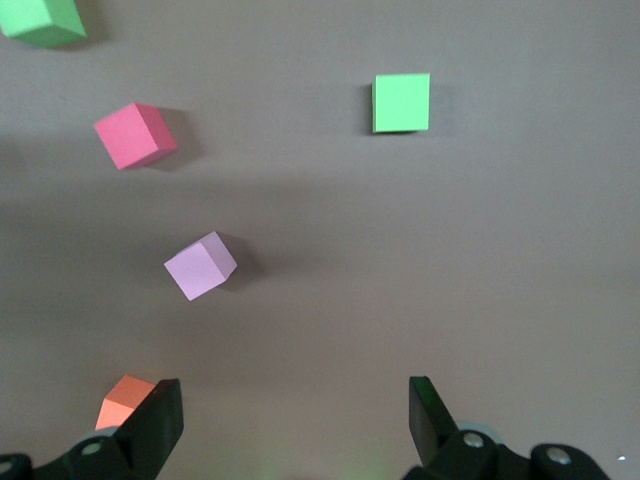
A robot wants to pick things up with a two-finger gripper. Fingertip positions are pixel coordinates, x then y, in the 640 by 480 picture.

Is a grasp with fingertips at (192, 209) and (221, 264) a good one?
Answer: No

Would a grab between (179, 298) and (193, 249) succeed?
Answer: No

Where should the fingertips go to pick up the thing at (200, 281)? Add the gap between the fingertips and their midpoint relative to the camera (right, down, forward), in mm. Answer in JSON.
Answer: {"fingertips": [[188, 237], [217, 290]], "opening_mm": 83, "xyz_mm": [-162, 31, 524]}

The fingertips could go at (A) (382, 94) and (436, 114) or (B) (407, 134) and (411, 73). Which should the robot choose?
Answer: B

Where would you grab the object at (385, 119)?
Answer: [[365, 107], [432, 103]]

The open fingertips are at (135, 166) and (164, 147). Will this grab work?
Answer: No

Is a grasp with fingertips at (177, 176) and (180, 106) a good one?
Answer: No

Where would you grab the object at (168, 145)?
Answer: [[146, 171], [148, 101]]

